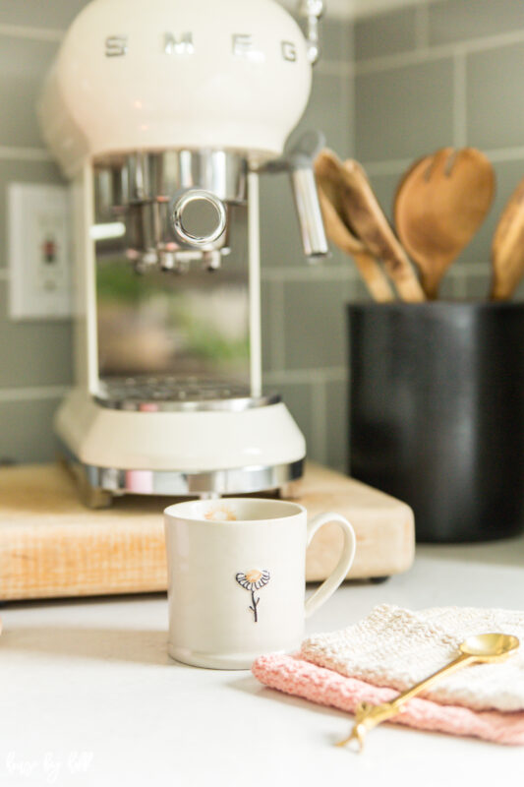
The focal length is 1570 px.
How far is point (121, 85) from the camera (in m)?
1.116
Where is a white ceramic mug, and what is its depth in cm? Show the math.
Location: (243, 578)
Edge pixels: (170, 653), (306, 512)
Size in the image = sqrt((306 - 170)^2 + (653 - 512)^2) = 196 px
True size ≈ 12.0 cm
Distance = focal length * true size / size in the image = 1570 * 12.0 / 196 = 96.1 cm
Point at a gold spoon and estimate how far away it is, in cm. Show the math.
Location: (466, 657)
Edge pixels: (336, 744), (511, 635)
Size in the image = sqrt((511 - 336)^2 + (744 - 635)^2) = 206 px
True size ≈ 12.2 cm
Distance = focal length * true size / size in the image = 1570 * 12.2 / 206 = 93.0 cm
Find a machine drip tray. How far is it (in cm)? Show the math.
Location: (176, 394)
Edge pixels: (97, 393), (278, 398)
Size in the image = sqrt((278 - 97)^2 + (398 - 393)^2) = 181 px
True size ≈ 13.9 cm
Distance = focal length * true size / size in the image = 1570 * 13.9 / 181 = 120.6 cm
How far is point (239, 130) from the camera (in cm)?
114.2
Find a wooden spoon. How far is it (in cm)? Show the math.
Location: (370, 222)
Edge pixels: (326, 150), (417, 299)
Size in the image = sqrt((417 - 326)^2 + (299 - 150)^2) = 175 px
True size ≈ 13.8 cm
Distance = focal length * true size / size in the image = 1570 * 13.8 / 175 = 123.8 cm
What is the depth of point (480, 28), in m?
1.395
